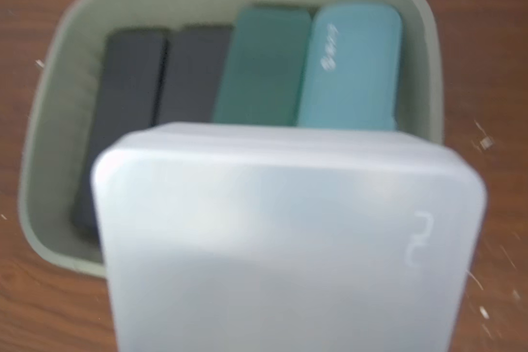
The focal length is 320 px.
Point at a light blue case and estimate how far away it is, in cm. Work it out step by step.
Position in the image: (355, 42)
Edges: (306, 62), (398, 68)
Apparent size = sqrt((398 - 306)^2 + (68 - 62)^2) = 92 px
Physical size: about 7.7 cm
Depth = focal length * physical size / apparent size = 320 * 7.7 / 92 = 26.8 cm
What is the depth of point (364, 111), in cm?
26.9
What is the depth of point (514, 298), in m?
0.26
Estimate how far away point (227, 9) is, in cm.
32.2
